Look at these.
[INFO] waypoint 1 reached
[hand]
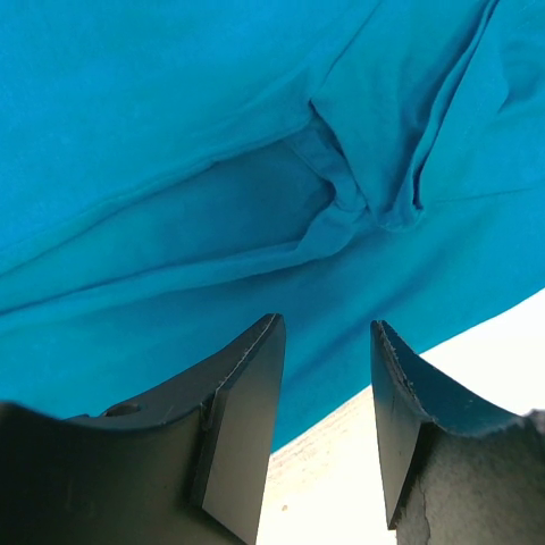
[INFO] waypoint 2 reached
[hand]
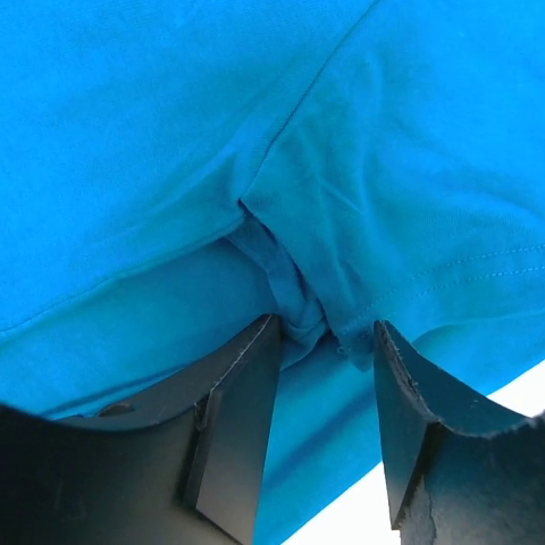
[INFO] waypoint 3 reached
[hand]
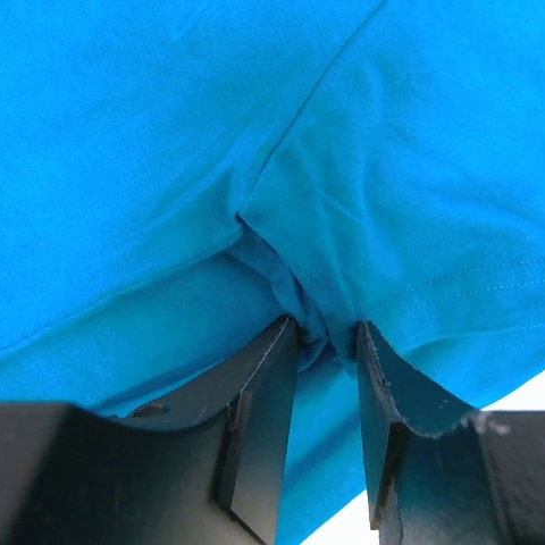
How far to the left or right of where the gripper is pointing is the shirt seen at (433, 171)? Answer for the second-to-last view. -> 36 mm right
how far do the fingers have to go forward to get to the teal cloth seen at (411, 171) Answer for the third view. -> about 43 mm
